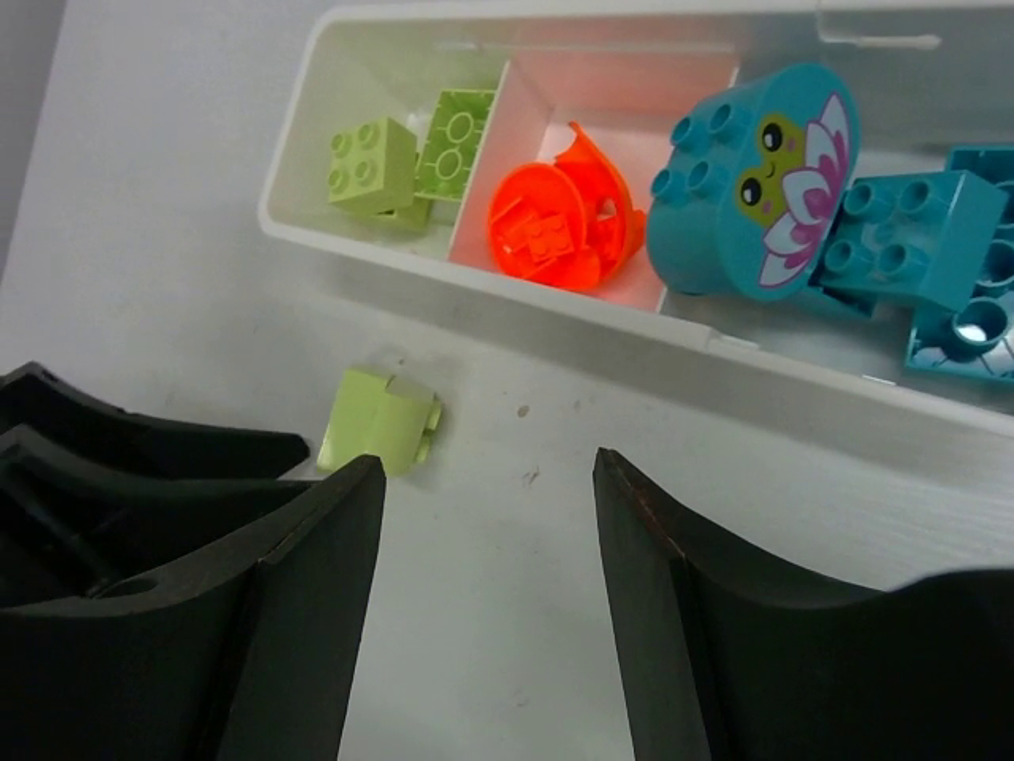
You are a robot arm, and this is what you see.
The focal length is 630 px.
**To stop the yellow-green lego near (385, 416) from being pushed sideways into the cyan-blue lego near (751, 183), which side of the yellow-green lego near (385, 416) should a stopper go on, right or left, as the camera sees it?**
right

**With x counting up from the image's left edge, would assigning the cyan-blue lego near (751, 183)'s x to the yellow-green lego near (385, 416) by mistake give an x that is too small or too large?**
too large

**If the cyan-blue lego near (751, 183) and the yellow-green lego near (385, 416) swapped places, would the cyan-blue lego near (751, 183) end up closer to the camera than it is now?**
no

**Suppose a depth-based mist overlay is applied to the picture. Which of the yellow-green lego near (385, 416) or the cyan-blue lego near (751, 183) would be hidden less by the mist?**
the cyan-blue lego

